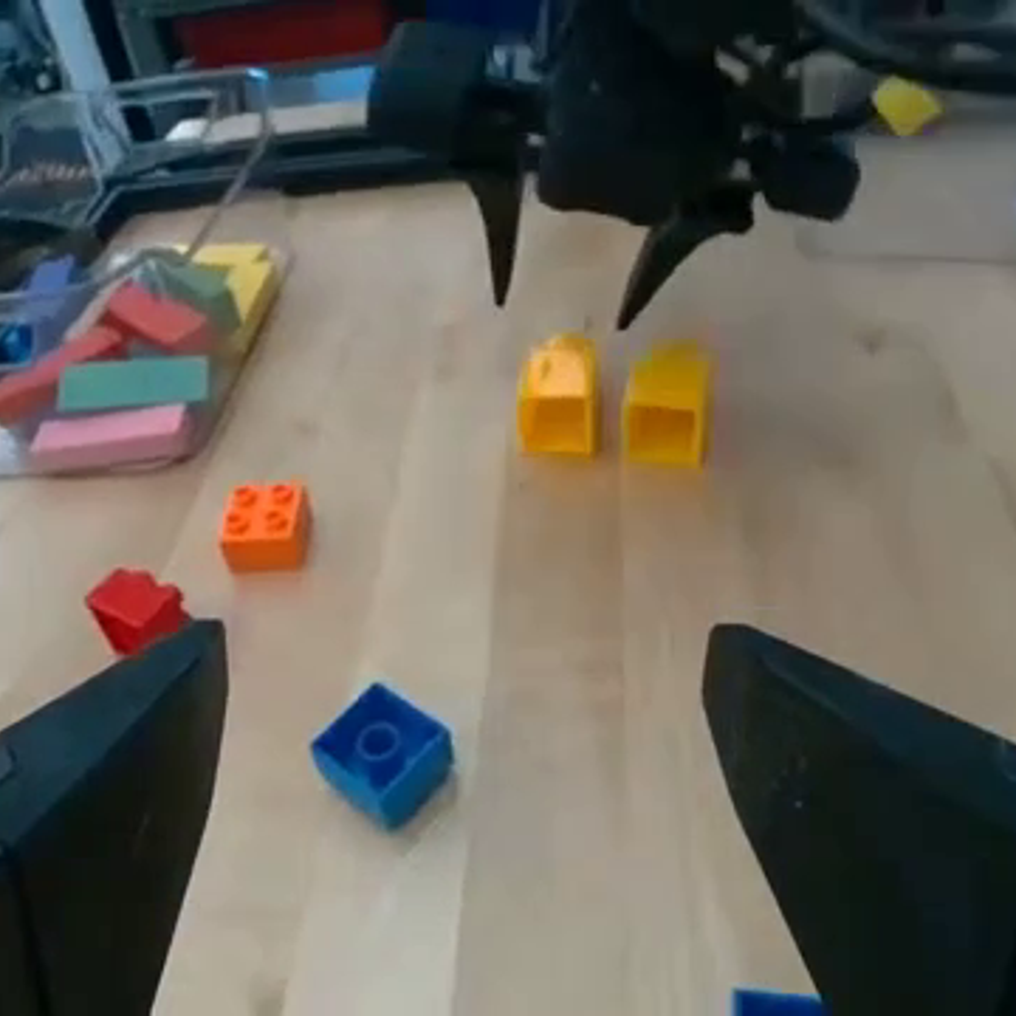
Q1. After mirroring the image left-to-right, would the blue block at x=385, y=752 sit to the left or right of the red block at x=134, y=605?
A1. left

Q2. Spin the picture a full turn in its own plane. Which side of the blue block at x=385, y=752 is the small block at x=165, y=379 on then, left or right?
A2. left

